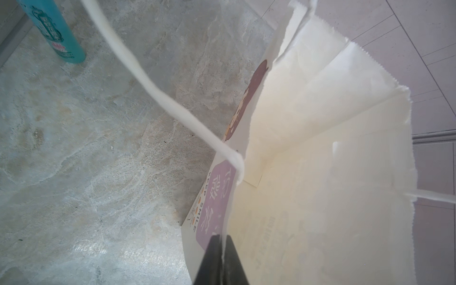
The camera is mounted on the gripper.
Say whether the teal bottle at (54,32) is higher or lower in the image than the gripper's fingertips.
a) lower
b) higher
b) higher

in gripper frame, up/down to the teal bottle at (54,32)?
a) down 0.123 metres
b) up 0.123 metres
b) up 0.123 metres

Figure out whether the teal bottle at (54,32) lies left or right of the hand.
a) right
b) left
b) left

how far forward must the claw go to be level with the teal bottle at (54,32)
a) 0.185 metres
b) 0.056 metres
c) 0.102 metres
a) 0.185 metres

